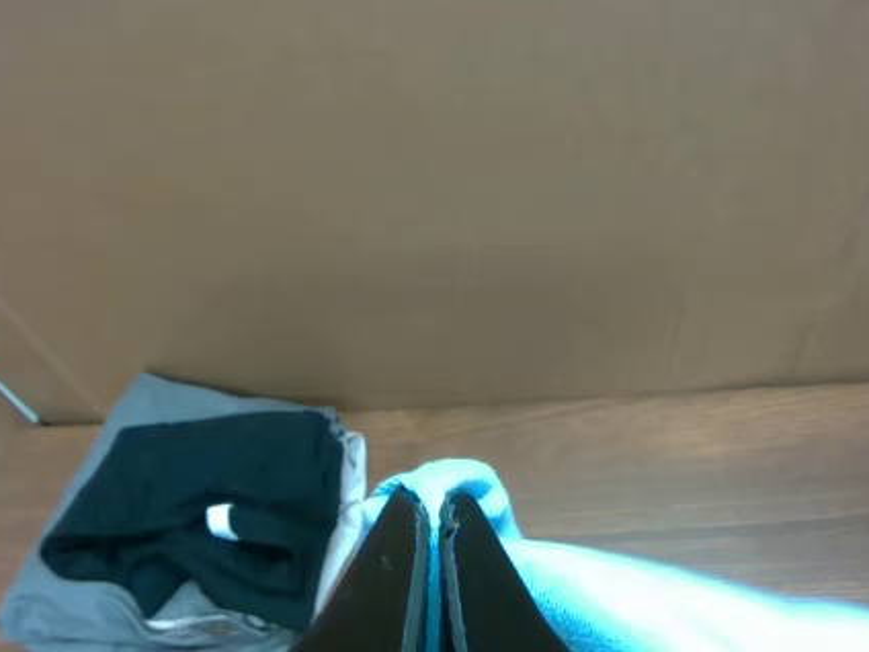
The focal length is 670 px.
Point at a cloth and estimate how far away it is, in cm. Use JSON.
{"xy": [62, 614], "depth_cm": 55.4}
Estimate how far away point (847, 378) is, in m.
0.754
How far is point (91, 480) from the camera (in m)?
0.609
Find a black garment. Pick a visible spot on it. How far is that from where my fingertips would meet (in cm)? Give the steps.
Where the fingertips would meet: pixel (430, 520), depth ≈ 9.5 cm
Black garment: pixel (255, 460), depth ≈ 62.3 cm
Ahead = object depth - fingertip depth = 62.3 - 9.5 = 52.8 cm
Right of the fingertips ≈ -17.0 cm
Down from the fingertips ≈ 13.1 cm
Distance = sqrt(ahead^2 + right^2 + down^2) = sqrt(52.8^2 + (-17.0)^2 + 13.1^2) = 57.0 cm
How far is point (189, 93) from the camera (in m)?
0.476
